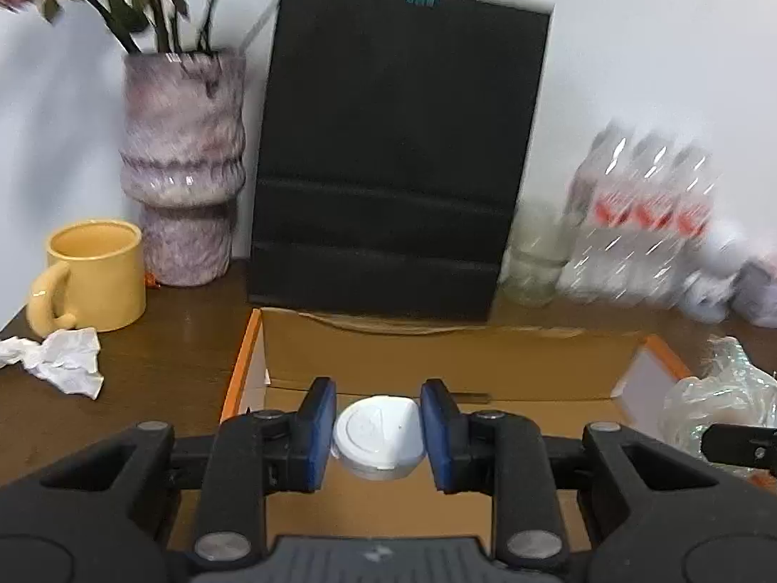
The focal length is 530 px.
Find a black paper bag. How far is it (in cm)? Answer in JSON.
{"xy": [398, 154], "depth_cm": 49.5}
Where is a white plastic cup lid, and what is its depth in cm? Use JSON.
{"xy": [378, 438], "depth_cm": 12.8}
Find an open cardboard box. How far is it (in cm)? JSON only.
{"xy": [454, 345], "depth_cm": 41.1}
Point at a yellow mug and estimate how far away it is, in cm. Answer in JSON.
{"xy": [95, 274], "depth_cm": 42.0}
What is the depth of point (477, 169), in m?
0.50
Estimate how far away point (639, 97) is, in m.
0.59
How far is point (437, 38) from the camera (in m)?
0.46
